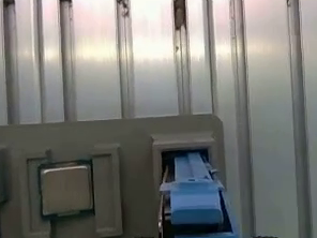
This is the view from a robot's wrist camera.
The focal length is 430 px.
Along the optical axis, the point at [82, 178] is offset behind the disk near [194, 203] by 146 millimetres.
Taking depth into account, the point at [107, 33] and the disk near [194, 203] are 186 millimetres apart.
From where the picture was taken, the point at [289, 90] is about 295 millimetres away.
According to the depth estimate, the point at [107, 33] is 296 millimetres from the camera.
